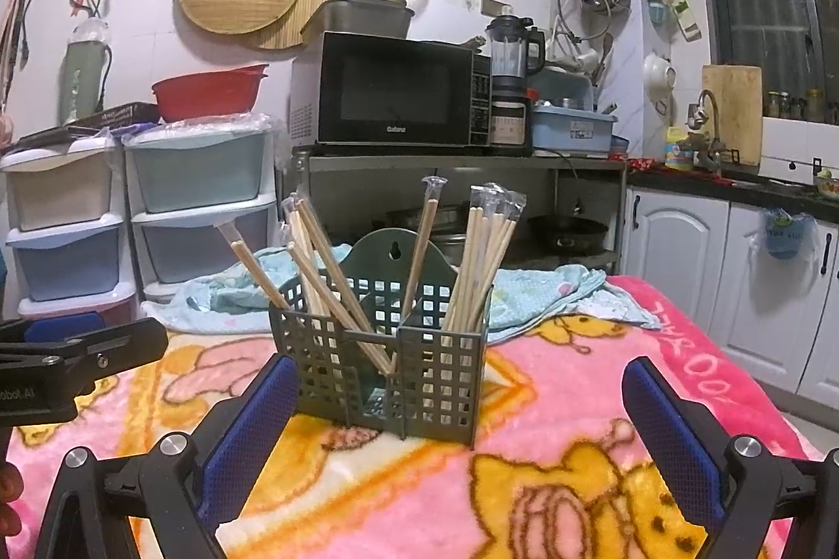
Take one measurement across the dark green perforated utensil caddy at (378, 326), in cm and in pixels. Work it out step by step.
Physical size ≈ 17.5 cm
Edges: (364, 427), (392, 228)
Size in the image = √((392 − 364)² + (427 − 228)²) = 201 px
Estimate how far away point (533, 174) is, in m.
1.672
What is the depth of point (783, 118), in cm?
129.2
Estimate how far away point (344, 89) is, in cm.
81.0
